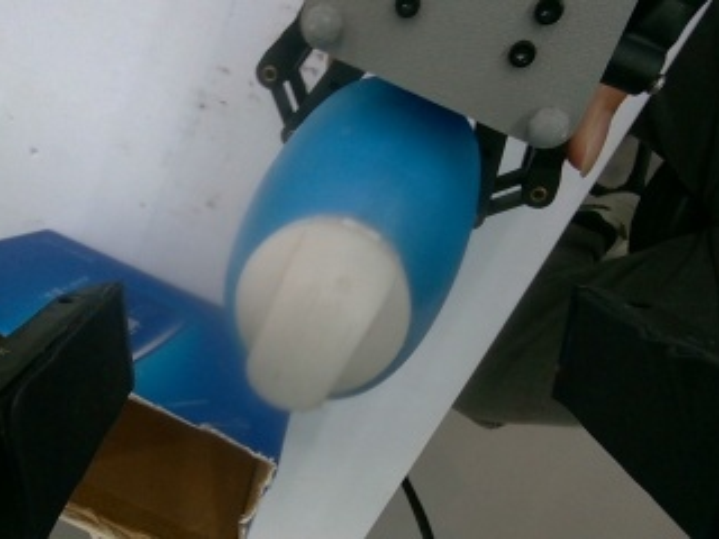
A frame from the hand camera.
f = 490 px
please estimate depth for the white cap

8.3 cm

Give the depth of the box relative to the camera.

34.4 cm

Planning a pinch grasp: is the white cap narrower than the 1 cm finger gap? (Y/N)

N

